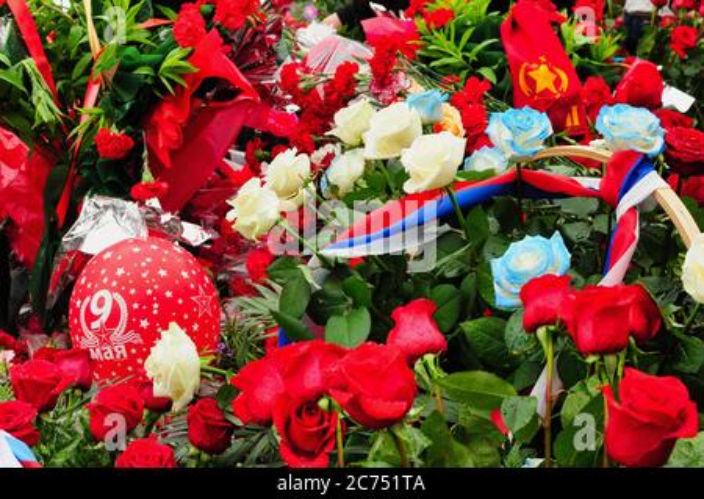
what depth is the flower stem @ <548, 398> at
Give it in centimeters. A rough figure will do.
The depth is 128 cm.

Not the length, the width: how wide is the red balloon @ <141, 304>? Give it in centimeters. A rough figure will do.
Probably around 14 cm.

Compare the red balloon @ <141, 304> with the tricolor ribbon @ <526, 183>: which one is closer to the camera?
The tricolor ribbon is closest.

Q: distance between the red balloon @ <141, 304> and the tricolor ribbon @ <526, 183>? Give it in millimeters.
About 475 mm apart.

